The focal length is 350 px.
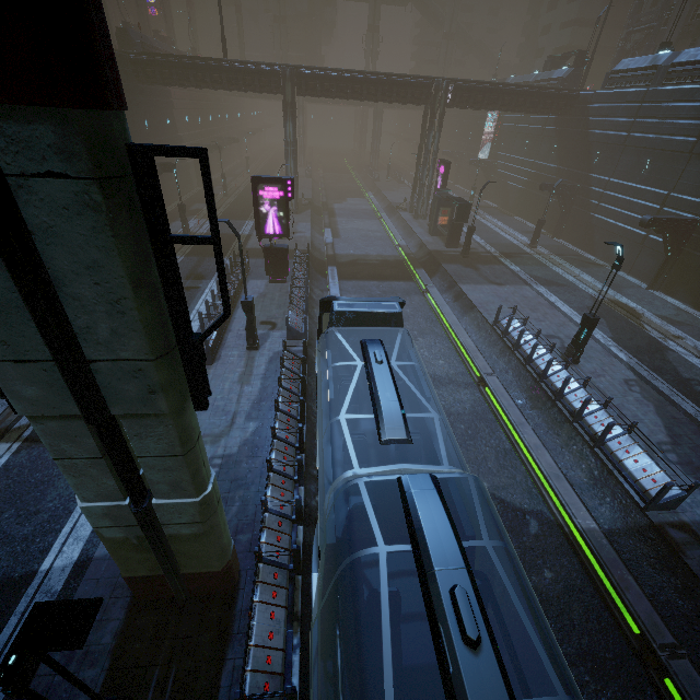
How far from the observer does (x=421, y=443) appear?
752 centimetres

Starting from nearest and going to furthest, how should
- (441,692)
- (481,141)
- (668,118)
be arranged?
1. (441,692)
2. (668,118)
3. (481,141)

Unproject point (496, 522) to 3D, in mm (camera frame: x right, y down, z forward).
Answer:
(4570, 5391, 10953)

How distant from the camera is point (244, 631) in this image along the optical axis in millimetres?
7430

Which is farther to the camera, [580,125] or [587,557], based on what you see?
[580,125]

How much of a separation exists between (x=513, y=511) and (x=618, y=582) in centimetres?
292

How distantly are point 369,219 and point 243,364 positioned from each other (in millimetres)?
31336

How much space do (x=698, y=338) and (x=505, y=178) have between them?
108 ft

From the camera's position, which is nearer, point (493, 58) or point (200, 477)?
point (200, 477)

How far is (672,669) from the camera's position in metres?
7.61

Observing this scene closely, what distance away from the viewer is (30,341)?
157 inches

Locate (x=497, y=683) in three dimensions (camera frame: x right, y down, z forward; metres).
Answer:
(1.30, 2.95, 3.10)

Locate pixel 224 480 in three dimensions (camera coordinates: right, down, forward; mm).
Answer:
(-3707, 3869, 10359)

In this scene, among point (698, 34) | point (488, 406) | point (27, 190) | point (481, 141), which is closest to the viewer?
point (27, 190)

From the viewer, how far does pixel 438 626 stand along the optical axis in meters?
3.50

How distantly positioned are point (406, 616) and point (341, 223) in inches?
1500

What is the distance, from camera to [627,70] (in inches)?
1101

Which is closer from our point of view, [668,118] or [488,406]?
[488,406]

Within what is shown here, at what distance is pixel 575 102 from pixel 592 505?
37.7 meters

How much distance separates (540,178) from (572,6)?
38.4m

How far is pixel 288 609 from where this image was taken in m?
7.65

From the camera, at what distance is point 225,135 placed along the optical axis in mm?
59594

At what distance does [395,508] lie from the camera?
7.13 m
